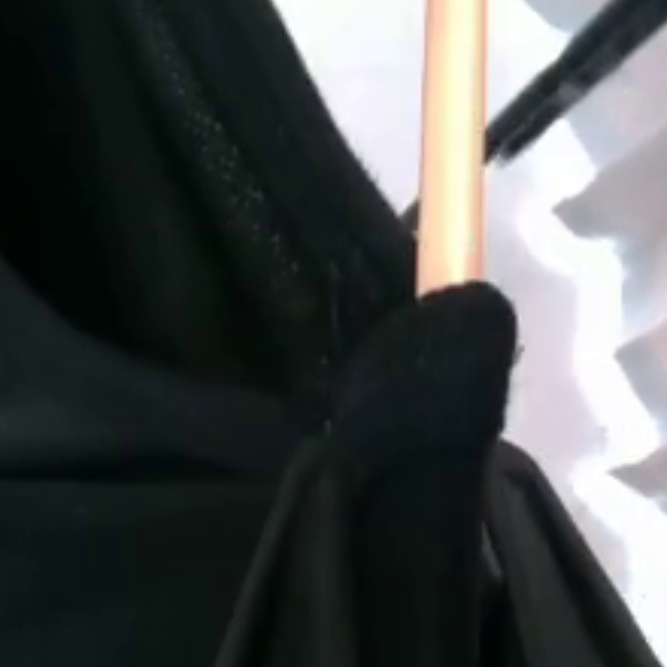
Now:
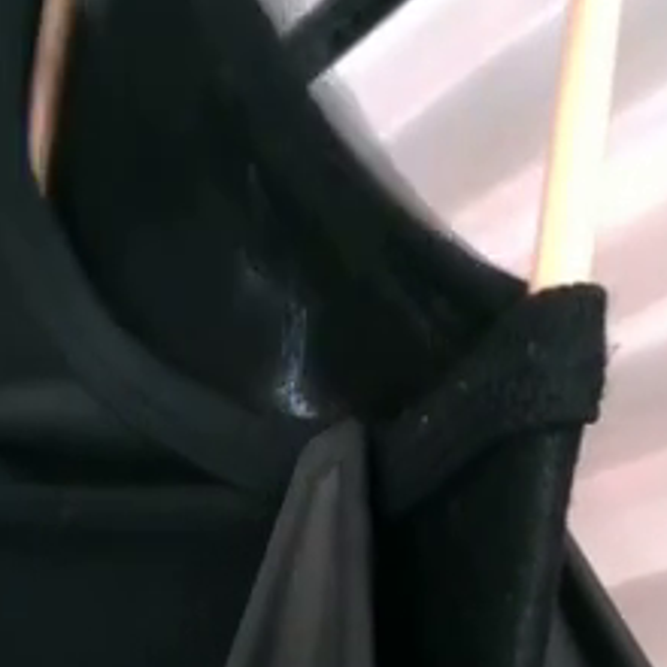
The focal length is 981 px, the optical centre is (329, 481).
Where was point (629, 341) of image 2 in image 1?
out of view
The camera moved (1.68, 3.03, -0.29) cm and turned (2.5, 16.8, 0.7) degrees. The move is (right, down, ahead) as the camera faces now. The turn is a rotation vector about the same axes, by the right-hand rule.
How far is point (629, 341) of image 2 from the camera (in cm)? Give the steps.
Same point in image 1: out of view, so can't triangulate
Estimated depth ≈ 117.8 cm
